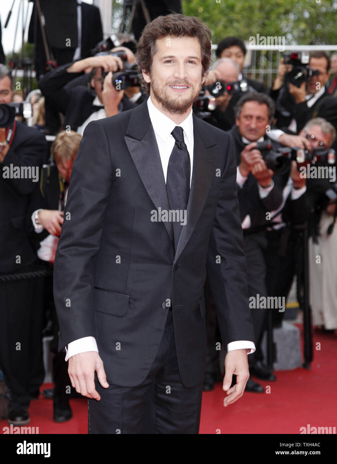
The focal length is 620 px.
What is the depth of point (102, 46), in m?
3.994
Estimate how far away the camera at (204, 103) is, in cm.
372.3
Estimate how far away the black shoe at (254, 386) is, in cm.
394.3
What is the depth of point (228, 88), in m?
4.246
